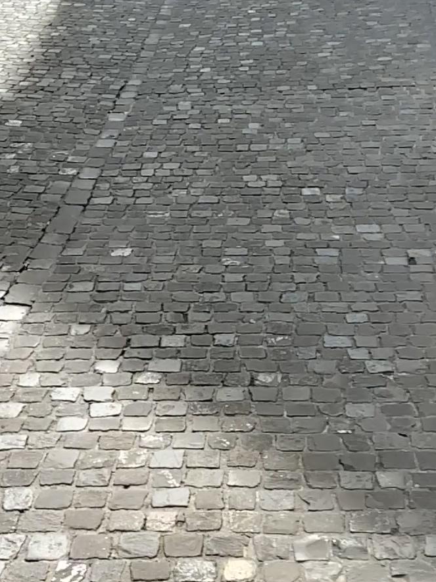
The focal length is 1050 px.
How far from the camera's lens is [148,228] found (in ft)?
15.3

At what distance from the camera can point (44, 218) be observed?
4796mm

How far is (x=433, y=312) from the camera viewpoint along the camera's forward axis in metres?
3.83

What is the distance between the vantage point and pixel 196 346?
3.58 meters

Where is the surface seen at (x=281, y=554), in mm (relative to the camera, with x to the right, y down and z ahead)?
(151, 628, 2482)

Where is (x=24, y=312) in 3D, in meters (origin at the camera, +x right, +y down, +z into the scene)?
(-0.71, 0.08, 3.87)

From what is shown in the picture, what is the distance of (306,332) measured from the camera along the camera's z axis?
368cm

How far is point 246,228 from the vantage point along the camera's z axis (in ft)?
15.3

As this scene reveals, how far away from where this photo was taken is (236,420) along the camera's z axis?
10.2ft

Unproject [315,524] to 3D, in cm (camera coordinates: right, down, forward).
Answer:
(24, 58, 259)

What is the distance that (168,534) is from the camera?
2.57m

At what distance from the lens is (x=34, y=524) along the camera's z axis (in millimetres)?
2610
